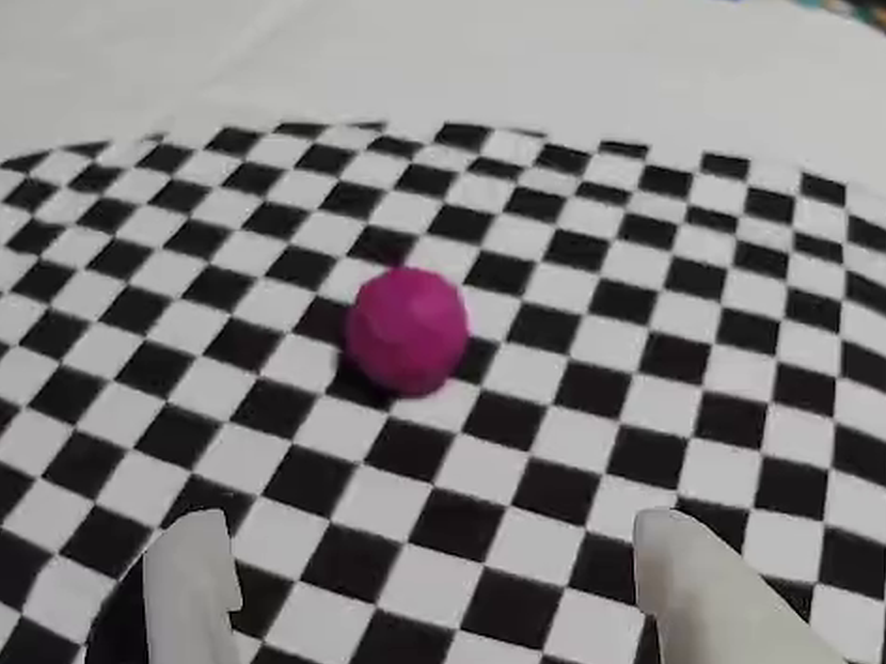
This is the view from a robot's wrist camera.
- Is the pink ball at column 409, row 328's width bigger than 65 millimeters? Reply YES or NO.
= NO
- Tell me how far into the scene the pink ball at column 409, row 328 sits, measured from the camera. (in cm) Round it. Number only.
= 27
